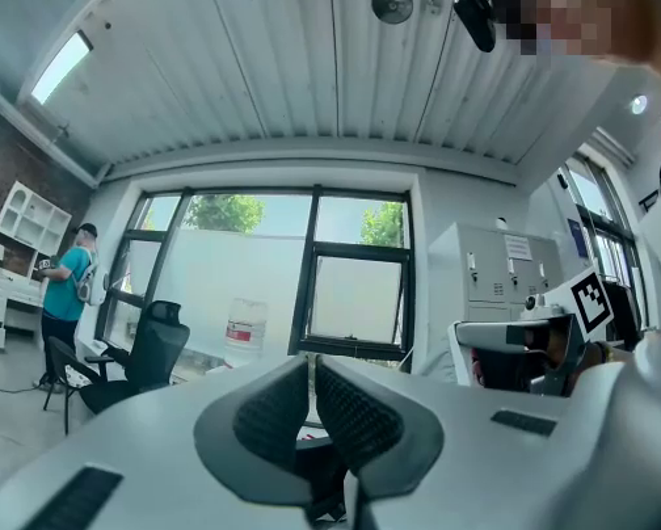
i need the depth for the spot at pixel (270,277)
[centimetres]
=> 191 cm.
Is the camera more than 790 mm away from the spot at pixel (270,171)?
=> Yep.
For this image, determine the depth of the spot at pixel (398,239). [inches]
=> 79 in.
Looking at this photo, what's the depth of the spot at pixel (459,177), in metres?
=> 1.81 m.
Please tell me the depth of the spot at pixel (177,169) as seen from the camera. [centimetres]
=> 196 cm.
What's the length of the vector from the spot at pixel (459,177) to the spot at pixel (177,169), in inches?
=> 131 in.
